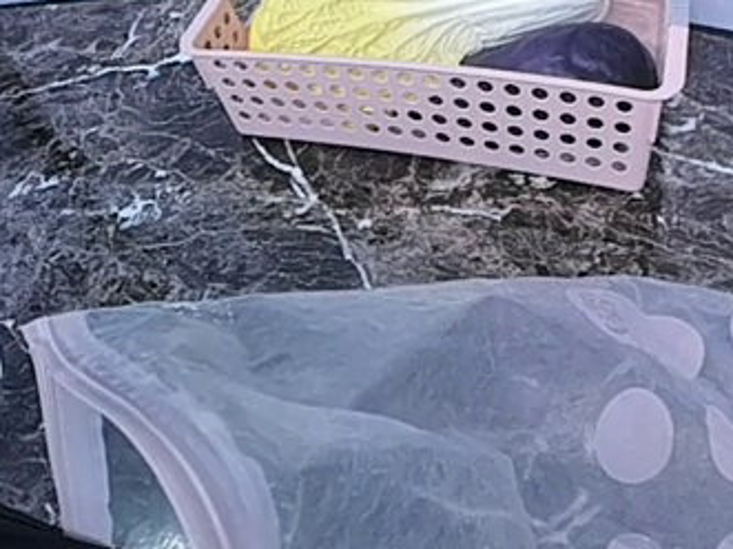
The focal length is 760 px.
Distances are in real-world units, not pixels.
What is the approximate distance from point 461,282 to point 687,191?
0.15 metres

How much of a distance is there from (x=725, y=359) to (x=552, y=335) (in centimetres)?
8.6

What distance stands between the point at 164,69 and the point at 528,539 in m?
0.45

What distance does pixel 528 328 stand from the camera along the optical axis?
0.37 metres

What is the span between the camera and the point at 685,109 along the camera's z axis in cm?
46.0

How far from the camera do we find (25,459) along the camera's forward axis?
0.39 m

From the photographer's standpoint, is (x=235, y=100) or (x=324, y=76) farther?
(x=235, y=100)

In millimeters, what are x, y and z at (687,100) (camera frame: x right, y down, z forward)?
(213, -115, 464)

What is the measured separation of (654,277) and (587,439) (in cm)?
11.2

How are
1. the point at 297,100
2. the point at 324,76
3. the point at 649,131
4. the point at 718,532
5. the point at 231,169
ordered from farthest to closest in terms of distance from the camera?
the point at 231,169 > the point at 297,100 > the point at 324,76 > the point at 649,131 > the point at 718,532

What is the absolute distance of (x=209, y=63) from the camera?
448 millimetres

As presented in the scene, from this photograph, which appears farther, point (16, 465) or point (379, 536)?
point (16, 465)

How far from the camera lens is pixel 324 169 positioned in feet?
1.58

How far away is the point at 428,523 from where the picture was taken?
315mm

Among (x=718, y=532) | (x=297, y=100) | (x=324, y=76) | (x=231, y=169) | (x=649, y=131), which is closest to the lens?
(x=718, y=532)

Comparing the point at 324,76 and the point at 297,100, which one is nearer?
the point at 324,76

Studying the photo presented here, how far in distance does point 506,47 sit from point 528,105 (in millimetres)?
46

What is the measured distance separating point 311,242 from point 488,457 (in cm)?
17.6

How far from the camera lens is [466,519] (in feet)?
1.04

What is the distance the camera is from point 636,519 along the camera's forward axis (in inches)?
12.03

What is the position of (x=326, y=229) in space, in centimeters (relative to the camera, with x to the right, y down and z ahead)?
(-2.4, -2.7, 45.1)

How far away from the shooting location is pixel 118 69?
59.2 cm

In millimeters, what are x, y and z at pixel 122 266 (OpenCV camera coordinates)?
(-153, -6, 462)
